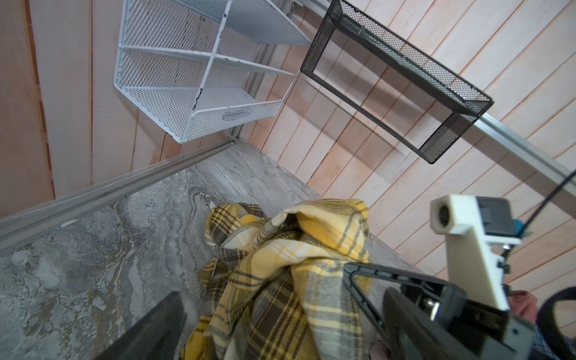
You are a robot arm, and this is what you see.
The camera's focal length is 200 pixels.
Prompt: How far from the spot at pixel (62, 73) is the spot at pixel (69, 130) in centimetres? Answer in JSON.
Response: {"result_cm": 7.4}

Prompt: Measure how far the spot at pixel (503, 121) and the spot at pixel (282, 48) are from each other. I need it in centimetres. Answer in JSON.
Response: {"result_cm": 56.2}

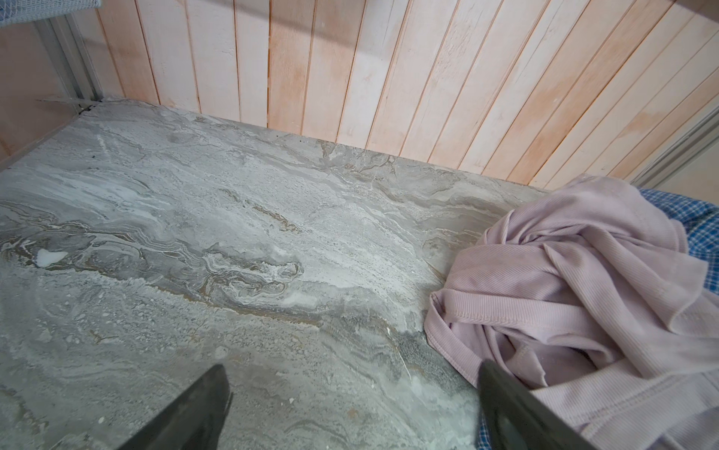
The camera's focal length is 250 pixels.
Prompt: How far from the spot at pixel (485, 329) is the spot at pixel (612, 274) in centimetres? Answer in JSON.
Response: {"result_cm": 11.2}

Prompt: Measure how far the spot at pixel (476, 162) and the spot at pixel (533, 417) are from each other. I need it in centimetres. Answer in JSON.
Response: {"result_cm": 60.0}

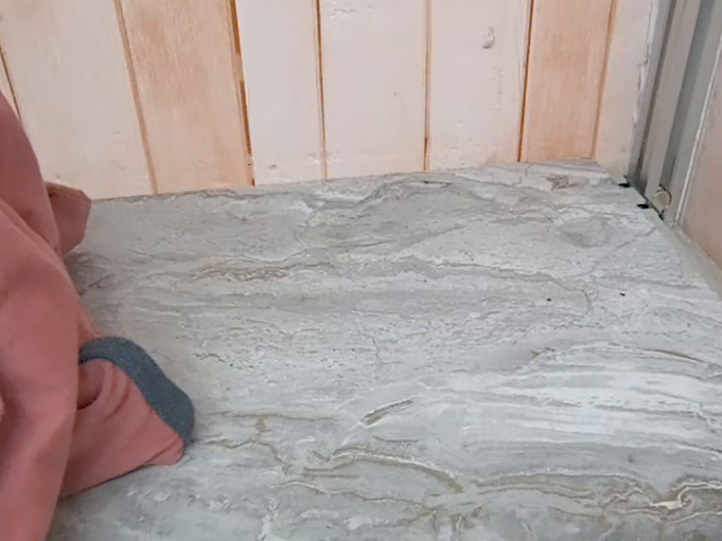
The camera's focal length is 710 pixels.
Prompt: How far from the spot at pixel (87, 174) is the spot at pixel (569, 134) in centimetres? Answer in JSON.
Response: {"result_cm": 32.9}

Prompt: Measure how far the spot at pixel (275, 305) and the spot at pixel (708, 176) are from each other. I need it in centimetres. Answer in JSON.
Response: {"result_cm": 31.1}

